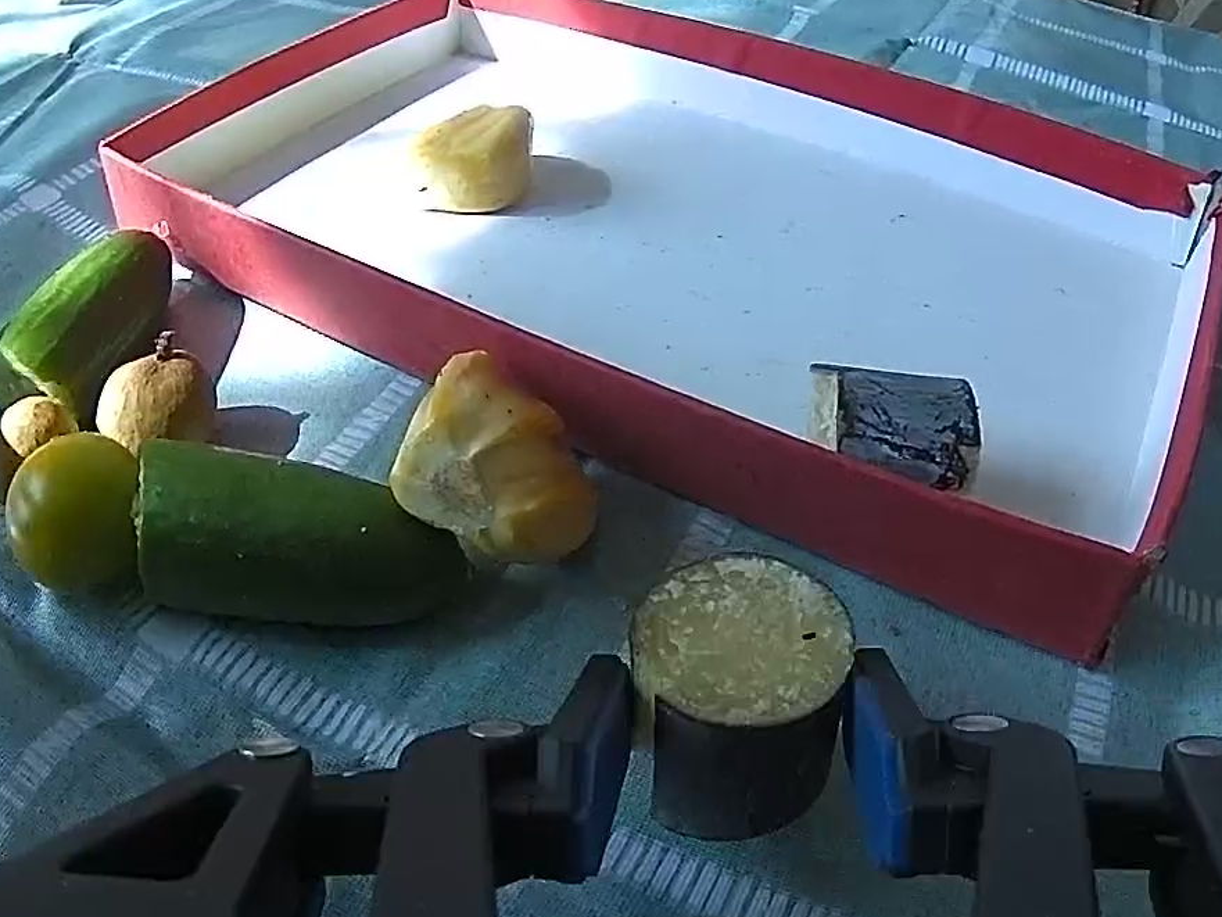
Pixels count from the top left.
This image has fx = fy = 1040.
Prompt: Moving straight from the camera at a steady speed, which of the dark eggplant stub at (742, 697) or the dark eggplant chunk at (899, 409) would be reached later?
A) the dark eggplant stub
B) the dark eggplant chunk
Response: B

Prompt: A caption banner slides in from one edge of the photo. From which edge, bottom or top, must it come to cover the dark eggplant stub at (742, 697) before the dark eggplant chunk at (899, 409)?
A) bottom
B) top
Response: A

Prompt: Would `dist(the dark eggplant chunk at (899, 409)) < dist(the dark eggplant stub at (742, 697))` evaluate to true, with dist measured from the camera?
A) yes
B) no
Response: B

